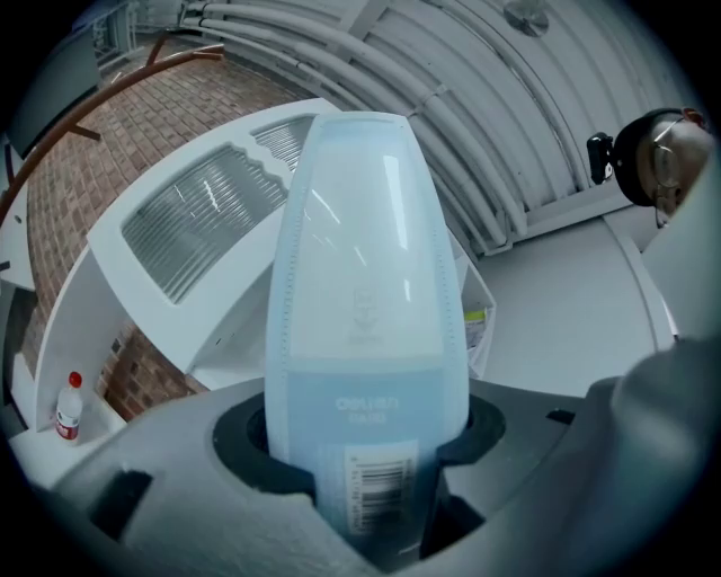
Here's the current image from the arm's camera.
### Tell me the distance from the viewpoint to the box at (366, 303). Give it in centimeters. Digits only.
7.2

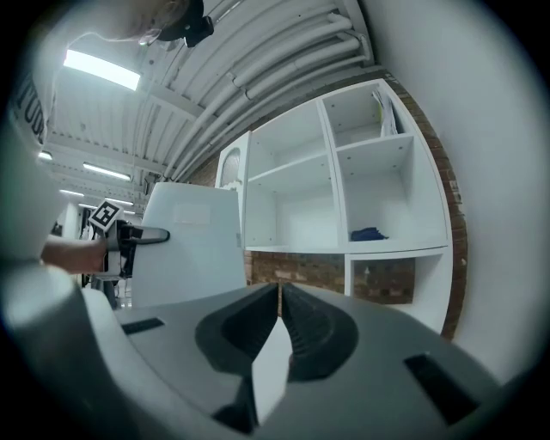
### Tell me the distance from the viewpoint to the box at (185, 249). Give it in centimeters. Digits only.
24.5

